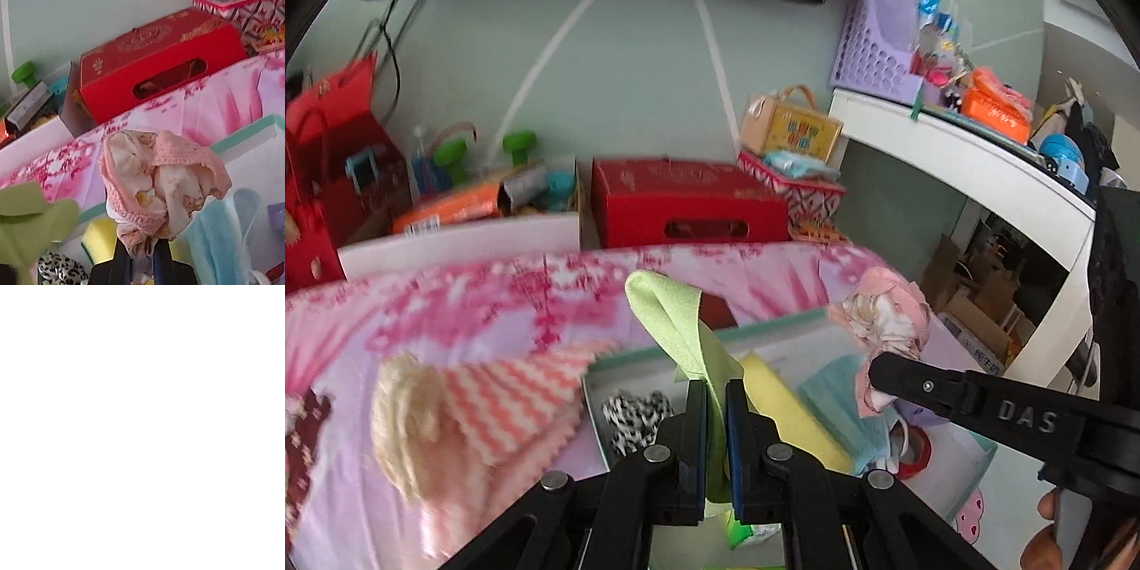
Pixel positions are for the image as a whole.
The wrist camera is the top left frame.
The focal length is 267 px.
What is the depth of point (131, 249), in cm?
11.1
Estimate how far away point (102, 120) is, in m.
0.514
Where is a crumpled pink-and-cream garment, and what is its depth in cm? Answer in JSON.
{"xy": [164, 186], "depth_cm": 11.0}
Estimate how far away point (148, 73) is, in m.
0.484
